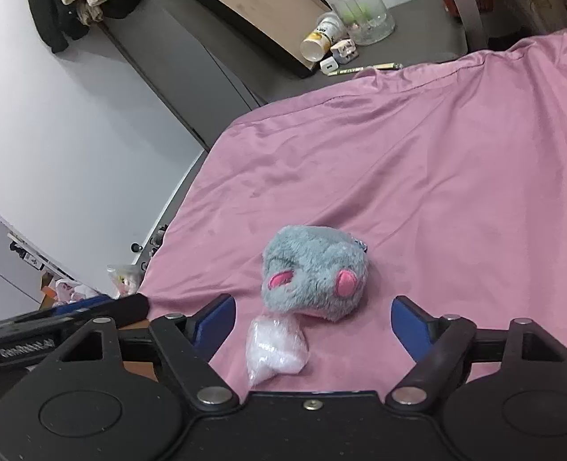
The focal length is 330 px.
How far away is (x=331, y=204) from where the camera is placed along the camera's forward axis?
0.356m

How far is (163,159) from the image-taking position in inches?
61.13

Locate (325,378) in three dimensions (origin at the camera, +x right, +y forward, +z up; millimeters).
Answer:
(33, 256, -124)

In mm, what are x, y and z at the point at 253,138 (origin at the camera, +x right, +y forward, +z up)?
(-54, 558, 159)

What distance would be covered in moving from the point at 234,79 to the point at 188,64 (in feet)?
0.762

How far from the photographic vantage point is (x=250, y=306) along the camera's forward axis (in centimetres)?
35.9

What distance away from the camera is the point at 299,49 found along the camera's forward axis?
2.325ft

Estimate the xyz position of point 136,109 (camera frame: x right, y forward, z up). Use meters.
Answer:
(-0.718, 1.413, 0.569)

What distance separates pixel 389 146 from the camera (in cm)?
36.5

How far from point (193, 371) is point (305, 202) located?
0.344m

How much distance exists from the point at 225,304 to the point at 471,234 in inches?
8.55

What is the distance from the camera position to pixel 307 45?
694 millimetres

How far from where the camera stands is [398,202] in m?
0.319

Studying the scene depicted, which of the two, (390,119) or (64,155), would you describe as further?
(64,155)

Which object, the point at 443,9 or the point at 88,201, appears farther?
the point at 88,201

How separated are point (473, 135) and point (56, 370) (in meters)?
0.372

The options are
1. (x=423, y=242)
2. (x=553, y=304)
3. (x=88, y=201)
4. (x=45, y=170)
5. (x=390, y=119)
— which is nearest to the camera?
(x=553, y=304)

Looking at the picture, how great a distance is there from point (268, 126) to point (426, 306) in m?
0.419

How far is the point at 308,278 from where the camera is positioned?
0.247 metres

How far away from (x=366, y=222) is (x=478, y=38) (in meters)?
0.509

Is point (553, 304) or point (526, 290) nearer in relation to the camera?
point (553, 304)

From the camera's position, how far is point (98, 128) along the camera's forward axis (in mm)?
1268

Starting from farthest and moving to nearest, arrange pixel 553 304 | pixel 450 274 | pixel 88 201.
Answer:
pixel 88 201, pixel 450 274, pixel 553 304
